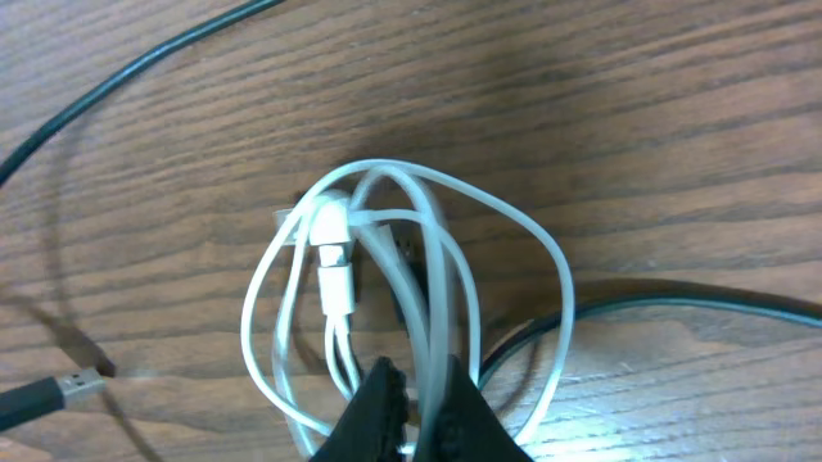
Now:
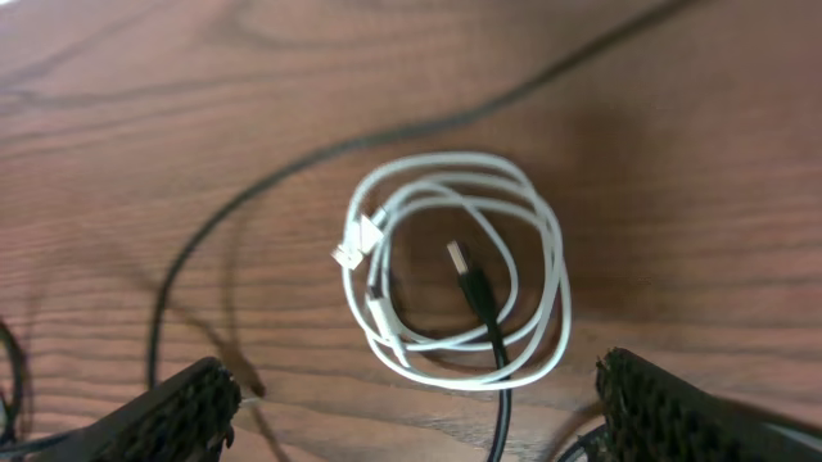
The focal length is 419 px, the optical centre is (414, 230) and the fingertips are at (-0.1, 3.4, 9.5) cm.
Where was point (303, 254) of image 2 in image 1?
[142, 191]
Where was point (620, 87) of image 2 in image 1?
out of view
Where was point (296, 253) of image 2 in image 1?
[133, 191]
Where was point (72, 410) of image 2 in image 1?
out of view
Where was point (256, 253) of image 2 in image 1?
[84, 199]
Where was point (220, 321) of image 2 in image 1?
[49, 293]
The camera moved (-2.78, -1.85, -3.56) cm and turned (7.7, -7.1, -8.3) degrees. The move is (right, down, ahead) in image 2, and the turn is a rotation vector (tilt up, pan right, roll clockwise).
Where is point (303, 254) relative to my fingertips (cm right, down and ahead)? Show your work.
In image 1: (142, 191)
Lens distortion: small
Corrected for the turn = (142, 191) rotated by (-7.7, 7.1, 8.3) degrees = (216, 216)
Shift in x = 216 − 303 = -87 px
Pixels from centre = 216 − 414 = -198 px
Depth = (focal length × move right − pixels from centre × move ahead) / shift = (419 × (-2.78) − (-198) × (-3.56)) / (-87) = (-1164.82 − 704.88) / (-87) = -1869.7 / (-87) = 21.5 cm
Right of the camera = (x − centre x) × depth / focal length = (303 − 414) × 21.5 / 419 = -5.7 cm
Down from the camera = (y − centre y) × depth / focal length = (254 − 230) × 21.5 / 419 = 1.2 cm
From the fingertips = (right, down, depth) − fingertips = (-5.7, 1.2, 21.5) − (-0.1, 3.4, 9.5) = (-5.6, -2.2, 12.0) cm
Would closing now pinch that exact spot? no
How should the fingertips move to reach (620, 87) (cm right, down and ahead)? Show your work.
In image 1: out of view, so can't triangulate
Depth ≈ 18.1 cm
Right of the camera = (x − centre x) × depth / focal length = (620 − 414) × 18.1 / 419 = 8.9 cm
Down from the camera = (y − centre y) × depth / focal length = (87 − 230) × 18.1 / 419 = -6.2 cm
From the fingertips = (right, down, depth) − fingertips = (8.9, -6.2, 18.1) − (-0.1, 3.4, 9.5) = (9.0, -9.6, 8.6) cm
Would closing now pinch that exact spot? no
